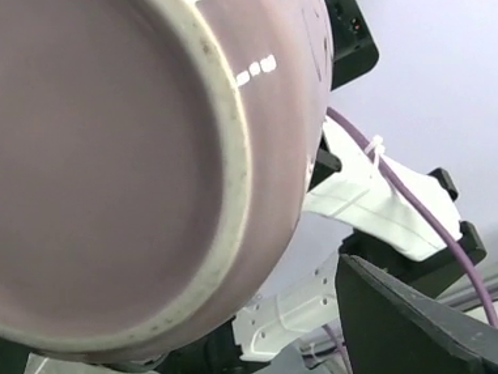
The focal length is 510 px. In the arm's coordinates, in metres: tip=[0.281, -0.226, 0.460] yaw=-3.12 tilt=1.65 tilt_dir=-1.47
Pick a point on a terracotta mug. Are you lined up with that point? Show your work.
Terracotta mug: at (68, 83)
Where the gripper would land if lowered straight down: below the image
Offset right in the image ≈ -0.066 m
Offset up in the image ≈ -0.035 m (as if seen from straight overhead; perspective puts the point's pixel above the landing spot)
Image right, in the arm's axes = (cos(yaw), sin(yaw)) = (cos(-3.12), sin(-3.12)) = (-1.000, -0.022)
Image up, in the arm's axes = (-sin(yaw), cos(yaw)) = (0.022, -1.000)
Move = offset right * image right + offset up * image up = -0.066 * (-1.000, -0.022) + (-0.035) * (0.022, -1.000) = (0.065, 0.036) m
Target = tip + move = (0.281, -0.226) + (0.065, 0.036) = (0.346, -0.190) m
Length of the move = sqrt(0.065^2 + 0.036^2) = 0.074 m
Lined up (within 0.02 m)? 0.074 >= 0.02, so no
